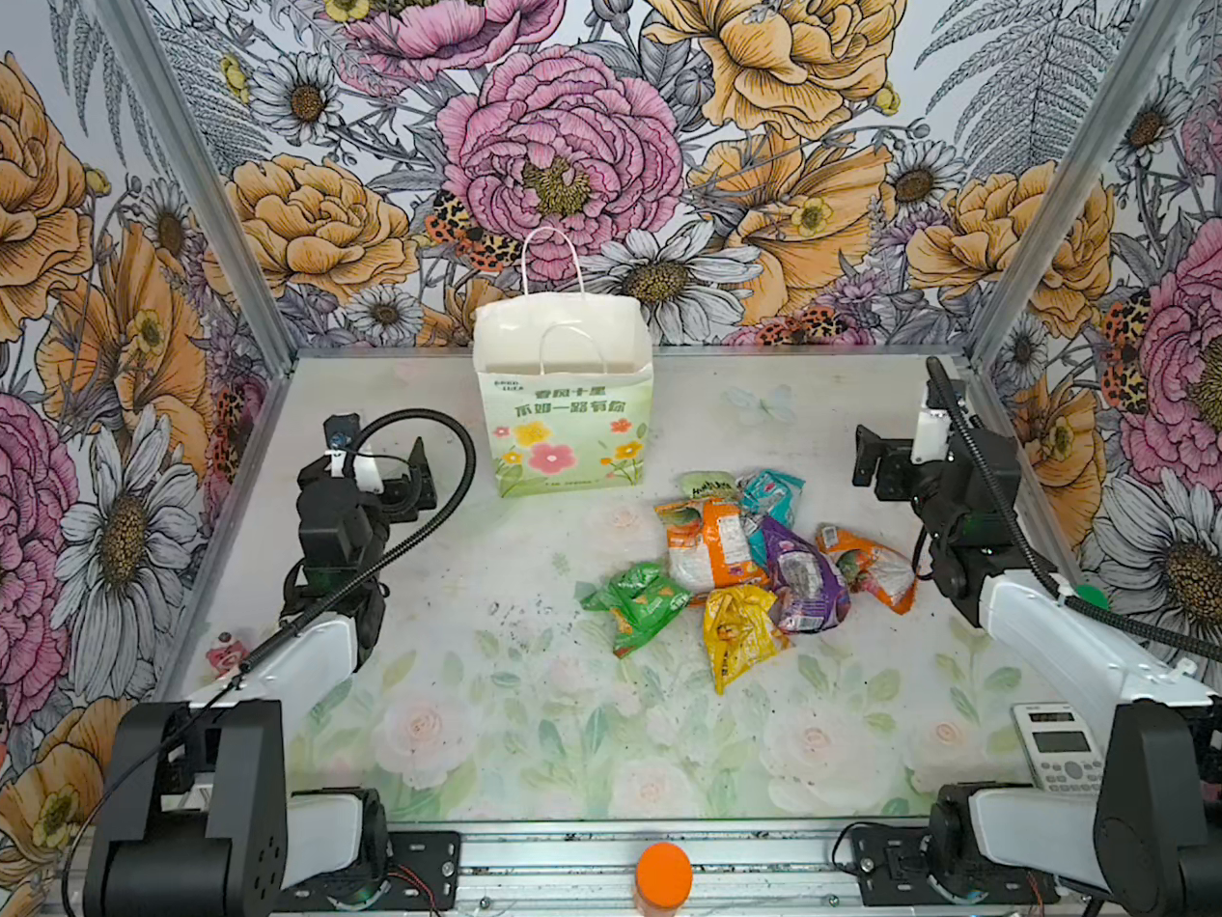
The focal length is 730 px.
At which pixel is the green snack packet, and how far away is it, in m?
(642, 602), 0.868 m
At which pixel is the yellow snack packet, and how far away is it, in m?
(742, 634), 0.853 m
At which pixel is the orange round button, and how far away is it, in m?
(665, 873), 0.678 m
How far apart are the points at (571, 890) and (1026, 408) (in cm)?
95.6
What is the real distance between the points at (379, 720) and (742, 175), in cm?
84.8
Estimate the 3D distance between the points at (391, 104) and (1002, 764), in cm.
110.2
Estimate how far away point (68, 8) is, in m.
0.777
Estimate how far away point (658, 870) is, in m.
0.678
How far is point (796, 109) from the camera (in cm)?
96.0
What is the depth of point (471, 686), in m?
0.880
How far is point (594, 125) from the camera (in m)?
0.977
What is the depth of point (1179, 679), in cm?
47.6
